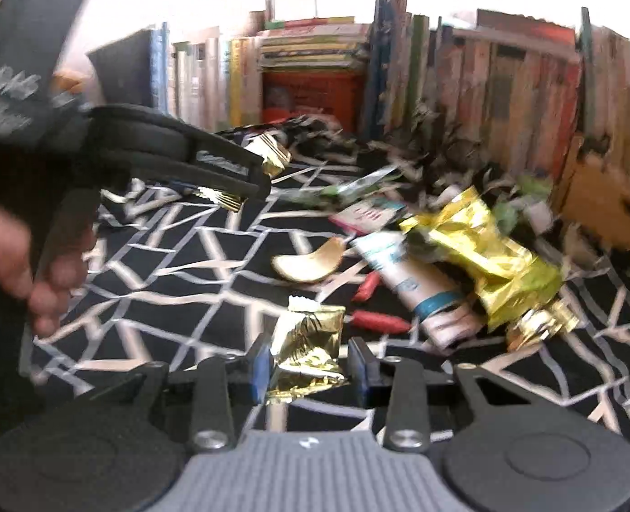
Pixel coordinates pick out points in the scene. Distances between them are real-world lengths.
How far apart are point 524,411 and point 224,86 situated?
67.5 cm

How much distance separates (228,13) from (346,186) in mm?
674

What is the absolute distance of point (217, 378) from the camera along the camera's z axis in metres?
0.08

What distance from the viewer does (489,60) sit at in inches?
16.04

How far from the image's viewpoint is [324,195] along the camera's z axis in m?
0.39

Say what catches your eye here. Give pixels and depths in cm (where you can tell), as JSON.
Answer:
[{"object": "big yellow bag", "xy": [482, 253]}, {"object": "curved peel", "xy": [310, 263], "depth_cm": 31.1}, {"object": "crumpled gold wrapper", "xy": [310, 349]}, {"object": "white tube", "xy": [418, 285], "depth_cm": 27.8}, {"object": "gold packet", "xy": [273, 156]}]

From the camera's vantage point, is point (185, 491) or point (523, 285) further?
point (523, 285)

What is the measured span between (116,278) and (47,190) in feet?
0.80

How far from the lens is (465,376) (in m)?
0.08

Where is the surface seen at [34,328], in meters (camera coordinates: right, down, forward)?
(-0.122, 0.031, 0.107)

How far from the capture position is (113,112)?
0.09 meters

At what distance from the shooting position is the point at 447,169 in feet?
1.61

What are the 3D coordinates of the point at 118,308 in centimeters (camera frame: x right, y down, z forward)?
(-18.1, 4.8, 27.1)

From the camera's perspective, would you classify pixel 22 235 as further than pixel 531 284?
No

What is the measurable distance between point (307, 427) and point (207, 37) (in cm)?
62.7

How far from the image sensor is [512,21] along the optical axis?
35.2 cm

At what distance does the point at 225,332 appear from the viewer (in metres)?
0.25

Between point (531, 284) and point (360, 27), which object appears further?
point (360, 27)
